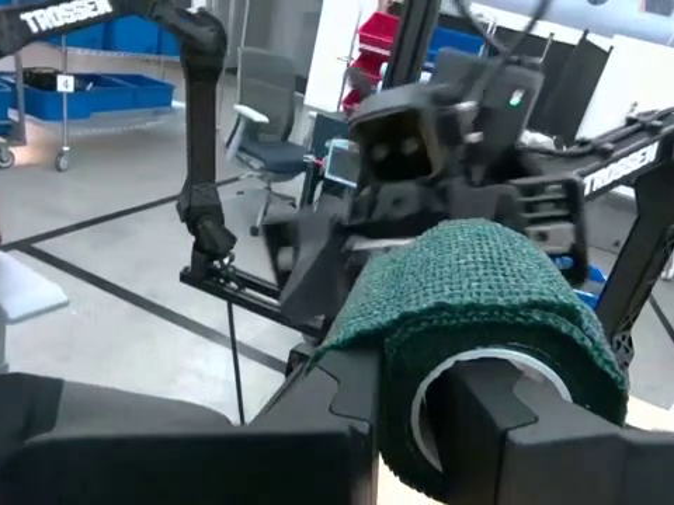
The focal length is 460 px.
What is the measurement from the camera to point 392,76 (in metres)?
0.538

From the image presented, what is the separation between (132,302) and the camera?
6.790 feet

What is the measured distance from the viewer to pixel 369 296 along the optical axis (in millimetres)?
95

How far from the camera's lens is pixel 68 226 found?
2.544 m

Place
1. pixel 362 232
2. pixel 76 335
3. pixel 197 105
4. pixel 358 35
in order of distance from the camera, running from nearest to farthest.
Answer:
pixel 362 232, pixel 197 105, pixel 76 335, pixel 358 35

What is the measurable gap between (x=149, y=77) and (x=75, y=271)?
2.581m

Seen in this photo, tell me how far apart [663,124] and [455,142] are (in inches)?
11.17

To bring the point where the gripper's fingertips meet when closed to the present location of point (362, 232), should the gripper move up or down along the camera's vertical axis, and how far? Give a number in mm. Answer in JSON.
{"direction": "up", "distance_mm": 31}

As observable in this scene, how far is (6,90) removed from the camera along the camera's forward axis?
2.854 meters

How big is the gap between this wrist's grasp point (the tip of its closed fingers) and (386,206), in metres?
0.150

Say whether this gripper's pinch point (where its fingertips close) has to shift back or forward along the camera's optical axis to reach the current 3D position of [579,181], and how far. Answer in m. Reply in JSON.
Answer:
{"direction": "forward", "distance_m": 0.102}

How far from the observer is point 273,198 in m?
3.287

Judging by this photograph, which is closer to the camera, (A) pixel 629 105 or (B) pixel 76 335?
(B) pixel 76 335

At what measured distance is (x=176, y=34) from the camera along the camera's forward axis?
1.865 feet

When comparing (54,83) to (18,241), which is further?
(54,83)

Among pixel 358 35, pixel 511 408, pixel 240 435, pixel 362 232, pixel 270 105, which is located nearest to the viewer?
pixel 240 435

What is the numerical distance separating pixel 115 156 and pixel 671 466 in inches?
162.35

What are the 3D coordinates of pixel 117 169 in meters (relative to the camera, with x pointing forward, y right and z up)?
(3.441, -1.623, 0.619)

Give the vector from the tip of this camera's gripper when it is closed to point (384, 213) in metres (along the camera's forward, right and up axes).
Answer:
(0.141, 0.010, 0.040)

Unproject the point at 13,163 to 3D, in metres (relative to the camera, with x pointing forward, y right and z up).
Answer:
(3.072, -2.120, 0.585)

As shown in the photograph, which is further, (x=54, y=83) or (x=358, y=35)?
(x=358, y=35)

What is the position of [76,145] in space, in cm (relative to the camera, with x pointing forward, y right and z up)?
(370.5, -206.7, 85.5)

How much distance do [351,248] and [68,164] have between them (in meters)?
3.647

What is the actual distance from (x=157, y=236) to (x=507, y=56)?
2644 millimetres

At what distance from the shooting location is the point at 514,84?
0.279 metres

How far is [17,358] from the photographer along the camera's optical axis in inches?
64.88
